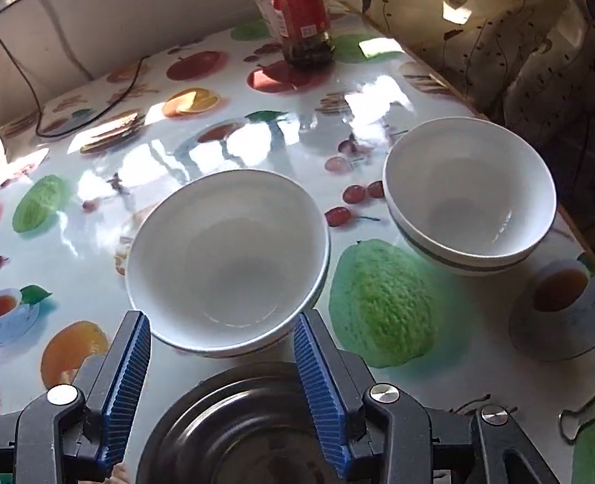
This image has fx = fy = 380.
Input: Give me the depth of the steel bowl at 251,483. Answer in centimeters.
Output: 18.0 centimeters
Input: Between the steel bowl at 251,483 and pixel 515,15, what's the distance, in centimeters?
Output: 61.3 centimeters
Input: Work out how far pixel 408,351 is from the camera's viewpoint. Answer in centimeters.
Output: 21.6 centimeters
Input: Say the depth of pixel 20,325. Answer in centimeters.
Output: 26.5 centimeters
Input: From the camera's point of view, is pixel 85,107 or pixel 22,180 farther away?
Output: pixel 85,107
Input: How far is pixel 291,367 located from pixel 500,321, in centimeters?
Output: 13.5 centimeters
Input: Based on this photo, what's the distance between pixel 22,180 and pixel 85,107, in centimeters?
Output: 16.1 centimeters
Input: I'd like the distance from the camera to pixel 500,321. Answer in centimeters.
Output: 21.4 centimeters
